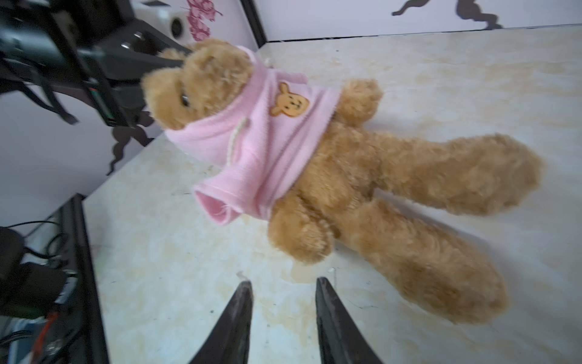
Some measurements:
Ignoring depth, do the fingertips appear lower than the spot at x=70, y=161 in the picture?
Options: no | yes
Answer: yes
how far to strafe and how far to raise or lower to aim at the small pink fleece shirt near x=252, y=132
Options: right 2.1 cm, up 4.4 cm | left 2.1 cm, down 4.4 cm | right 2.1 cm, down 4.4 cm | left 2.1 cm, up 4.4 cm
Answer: left 2.1 cm, up 4.4 cm
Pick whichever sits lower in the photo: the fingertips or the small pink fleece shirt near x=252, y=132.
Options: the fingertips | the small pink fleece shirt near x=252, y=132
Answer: the fingertips
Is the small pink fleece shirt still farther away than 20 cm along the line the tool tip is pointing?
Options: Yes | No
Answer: No
